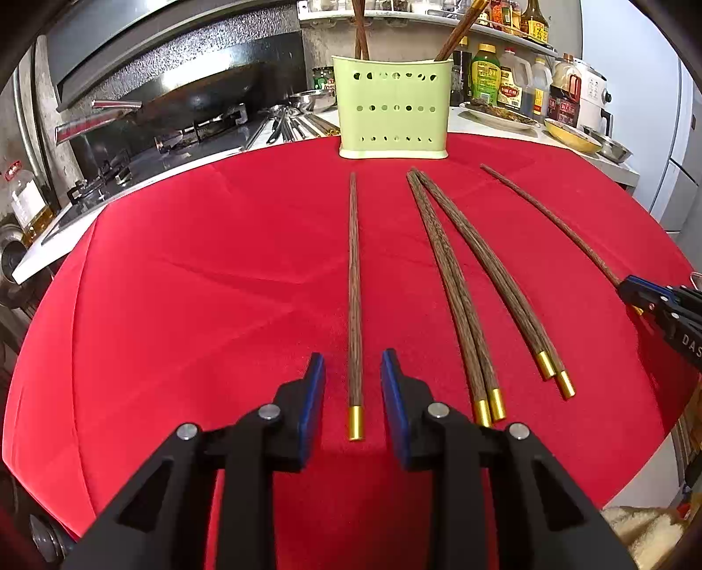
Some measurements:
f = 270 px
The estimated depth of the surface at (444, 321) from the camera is 15 cm.
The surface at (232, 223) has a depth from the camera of 23 cm.
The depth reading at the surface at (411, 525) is 8 cm.
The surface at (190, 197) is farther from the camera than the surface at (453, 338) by 15 cm.
